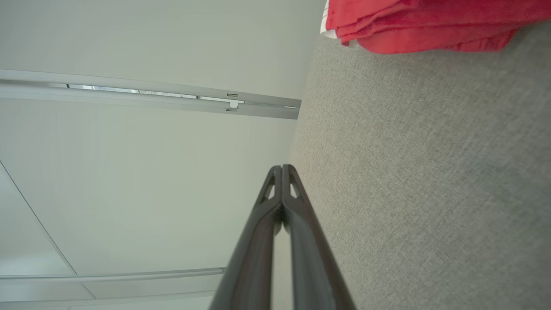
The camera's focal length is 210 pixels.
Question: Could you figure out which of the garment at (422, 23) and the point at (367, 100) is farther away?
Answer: The farther one is the point at (367, 100).

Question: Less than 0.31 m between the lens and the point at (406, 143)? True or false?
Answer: true

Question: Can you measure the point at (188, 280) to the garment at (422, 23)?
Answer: That's roughly 134.5 cm.

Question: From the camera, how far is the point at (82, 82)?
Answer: The depth is 51.5 cm.

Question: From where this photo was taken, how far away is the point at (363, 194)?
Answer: 19.5 cm or so.

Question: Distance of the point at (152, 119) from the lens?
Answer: I'd estimate 60.8 cm.

